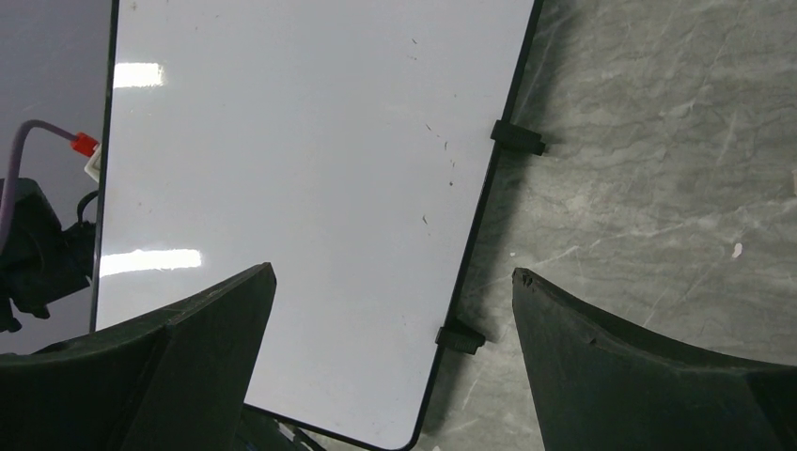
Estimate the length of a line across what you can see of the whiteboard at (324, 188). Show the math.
True span ≈ 29.1 cm
Opposite edges: (106, 129), (470, 228)
Span in pixels = sqrt((470 - 106)^2 + (228 - 129)^2) = 377 px
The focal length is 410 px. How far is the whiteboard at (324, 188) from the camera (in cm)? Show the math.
Depth = focal length * true span / span in pixels = 410 * 29.1 / 377 = 31.6 cm
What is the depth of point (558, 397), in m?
0.102
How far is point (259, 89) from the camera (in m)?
0.291
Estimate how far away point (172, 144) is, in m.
0.309
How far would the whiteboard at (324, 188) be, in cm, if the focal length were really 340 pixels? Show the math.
Depth = focal length * true span / span in pixels = 340 * 29.1 / 377 = 26.2 cm
